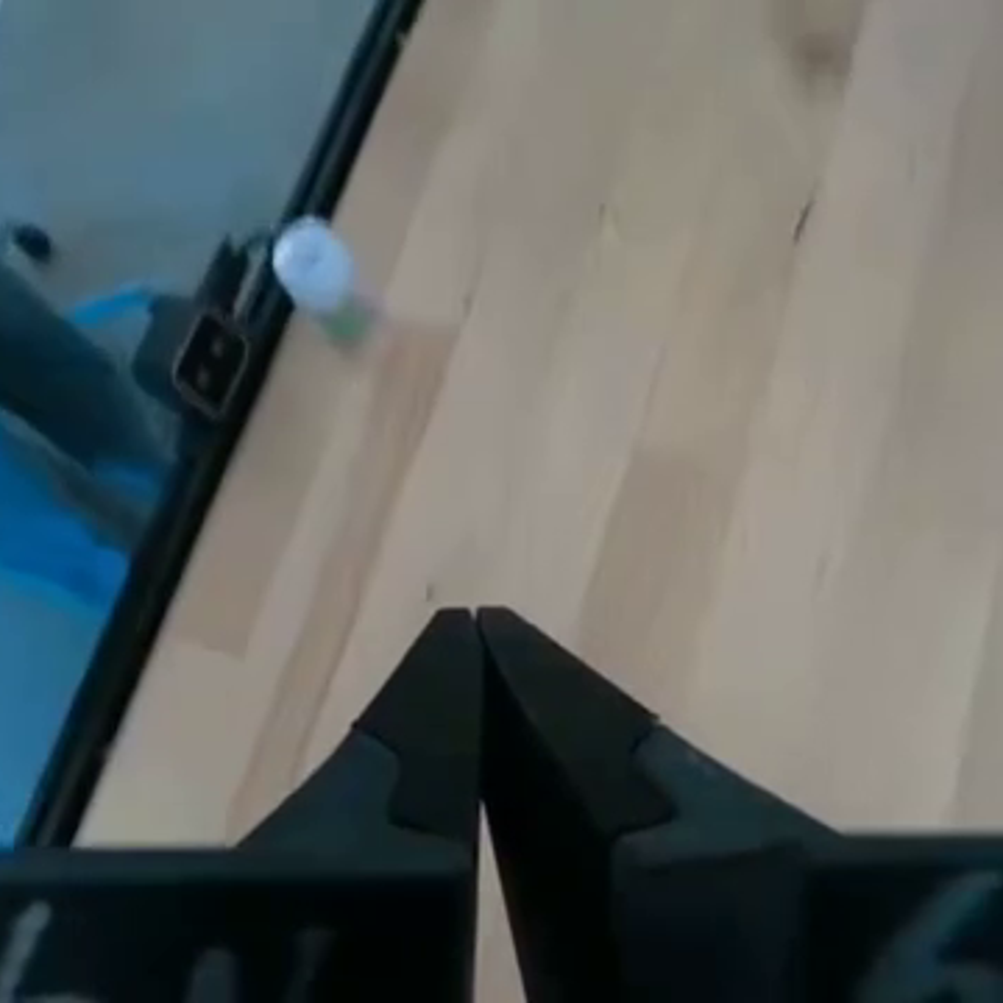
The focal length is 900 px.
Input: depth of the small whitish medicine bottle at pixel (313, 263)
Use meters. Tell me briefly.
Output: 0.411 metres, roughly.
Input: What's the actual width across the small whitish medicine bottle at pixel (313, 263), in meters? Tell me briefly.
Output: My estimate is 0.031 metres.
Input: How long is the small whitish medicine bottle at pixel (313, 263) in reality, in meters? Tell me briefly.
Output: 0.065 metres, roughly.
